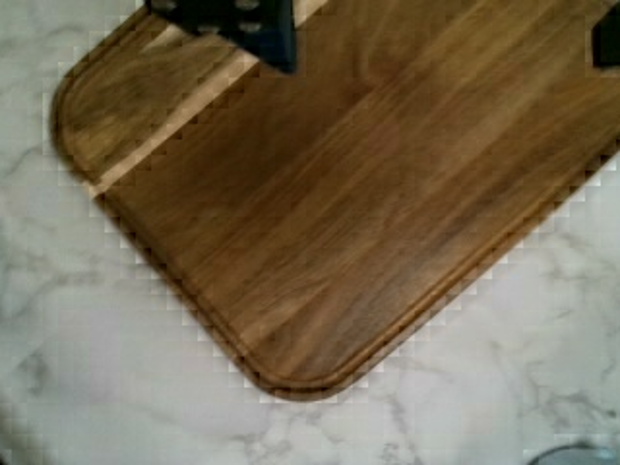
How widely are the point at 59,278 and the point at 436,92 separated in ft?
1.032

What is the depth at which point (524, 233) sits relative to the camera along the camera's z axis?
43.2 centimetres

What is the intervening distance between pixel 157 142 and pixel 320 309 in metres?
0.174

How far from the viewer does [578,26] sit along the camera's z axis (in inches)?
17.34

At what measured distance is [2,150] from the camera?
0.465 meters

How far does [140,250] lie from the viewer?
447 millimetres

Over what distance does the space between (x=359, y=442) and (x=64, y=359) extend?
0.740ft

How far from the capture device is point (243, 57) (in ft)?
1.486

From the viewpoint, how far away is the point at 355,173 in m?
0.438

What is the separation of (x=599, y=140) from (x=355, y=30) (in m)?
0.198

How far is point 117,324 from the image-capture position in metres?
0.450

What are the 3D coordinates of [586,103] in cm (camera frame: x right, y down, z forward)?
(20.3, -9.5, 43.6)

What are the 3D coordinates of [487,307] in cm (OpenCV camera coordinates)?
(12.9, 5.4, 43.5)

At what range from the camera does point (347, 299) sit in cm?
43.0

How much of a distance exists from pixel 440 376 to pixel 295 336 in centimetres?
11.0

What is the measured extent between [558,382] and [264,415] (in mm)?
213

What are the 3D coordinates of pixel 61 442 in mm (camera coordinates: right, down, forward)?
(-182, 154, 446)

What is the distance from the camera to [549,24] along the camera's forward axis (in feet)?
1.447
